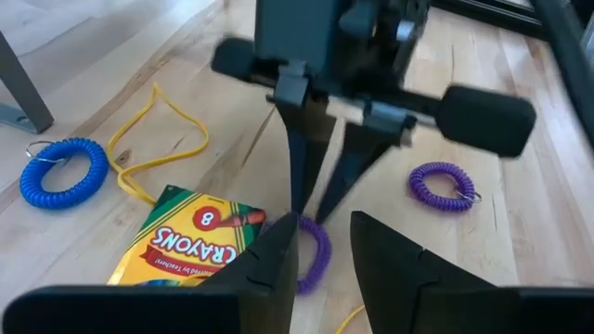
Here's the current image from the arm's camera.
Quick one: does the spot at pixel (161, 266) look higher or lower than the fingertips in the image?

lower

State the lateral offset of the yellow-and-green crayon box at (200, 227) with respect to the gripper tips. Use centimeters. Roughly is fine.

7 centimeters left

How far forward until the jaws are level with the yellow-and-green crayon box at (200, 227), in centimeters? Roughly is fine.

approximately 7 centimeters

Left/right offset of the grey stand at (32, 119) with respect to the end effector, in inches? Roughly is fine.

8 inches left

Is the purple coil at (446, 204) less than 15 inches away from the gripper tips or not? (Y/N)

Y

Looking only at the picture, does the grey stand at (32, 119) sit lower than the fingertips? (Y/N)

N

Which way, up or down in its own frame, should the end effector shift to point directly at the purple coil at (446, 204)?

down

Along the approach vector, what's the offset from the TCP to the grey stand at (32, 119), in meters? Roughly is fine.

approximately 0.11 meters

